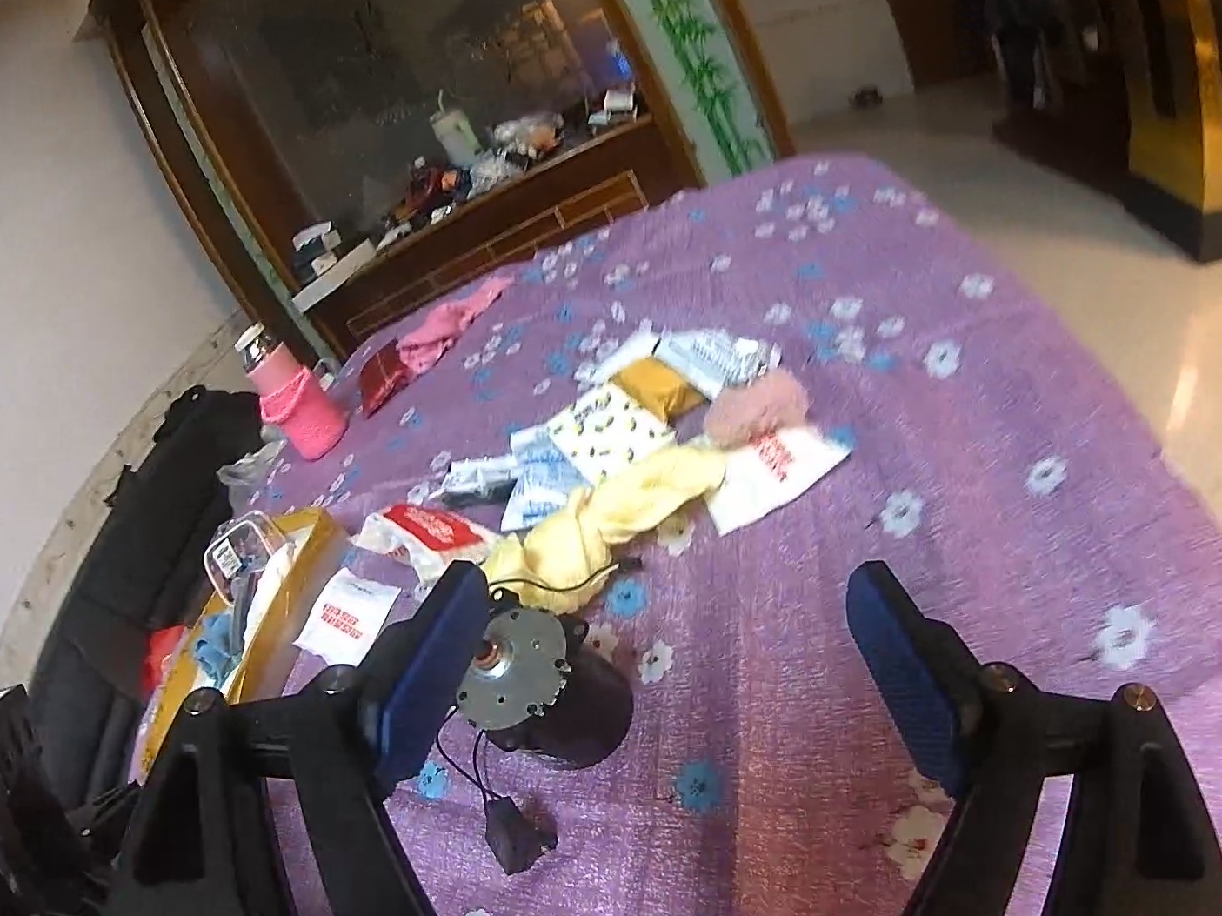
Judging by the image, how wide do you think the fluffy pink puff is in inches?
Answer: 1
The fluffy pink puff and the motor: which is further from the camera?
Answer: fluffy pink puff
